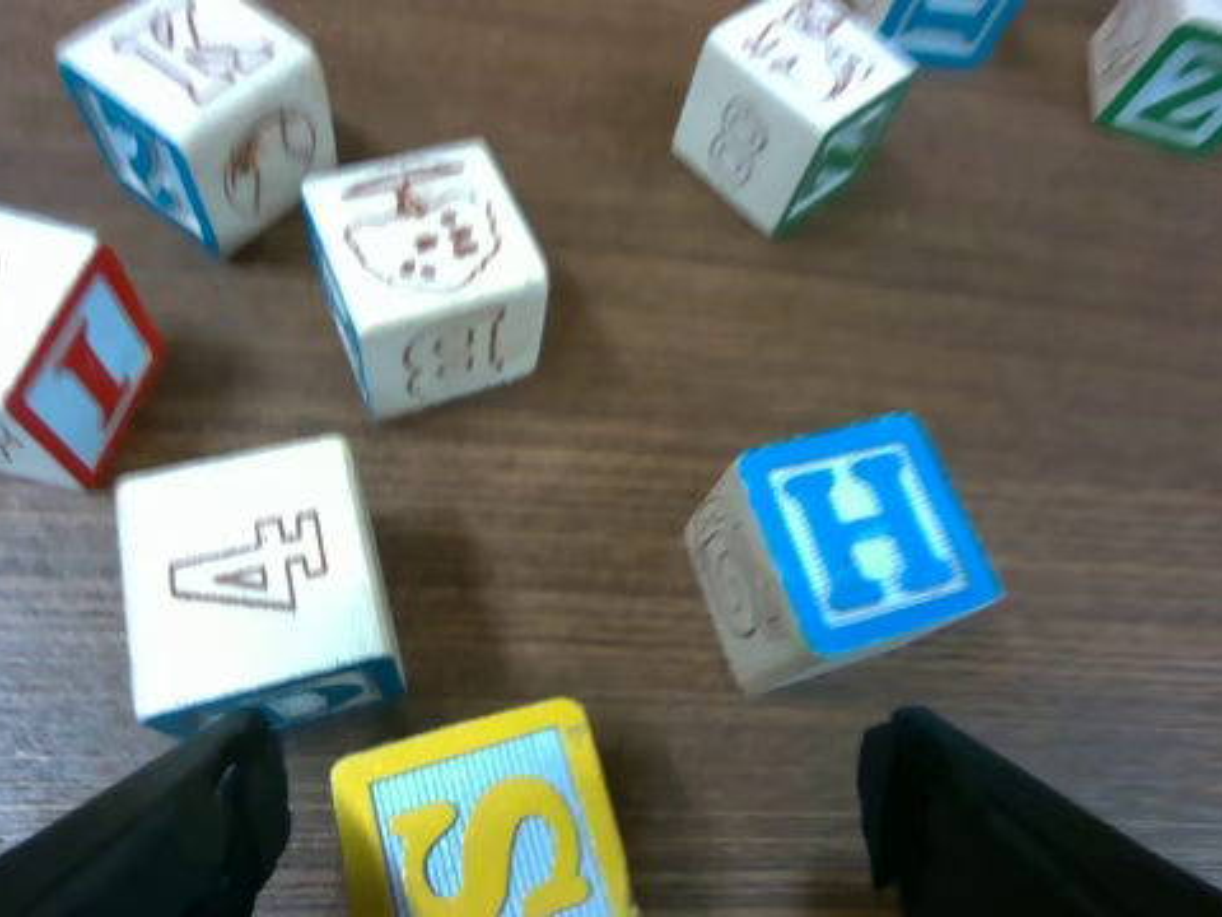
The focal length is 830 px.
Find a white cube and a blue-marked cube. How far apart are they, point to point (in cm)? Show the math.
White cube: at (428, 258), depth ≈ 12.3 cm
Blue-marked cube: at (836, 556), depth ≈ 11.1 cm
Difference in the image plane ≈ 7.1 cm
Depth difference = 12.3 - 11.1 = 1.2 cm
Straight-line distance = √(difference in the image plane² + depth difference²) = √(7.1² + 1.2²) = 7.2 cm
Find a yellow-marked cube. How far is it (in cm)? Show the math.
Position in the image: (474, 813)
Edge pixels: (342, 842), (610, 804)
Span in pixels = √((610 - 342)² + (842 - 804)²) = 271 px
True span ≈ 3.0 cm
Distance from the camera = focal length × true span / span in pixels = 830 × 3.0 / 271 = 9.2 cm
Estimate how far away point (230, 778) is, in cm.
8.3
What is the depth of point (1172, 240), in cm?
19.0
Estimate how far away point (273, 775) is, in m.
0.096
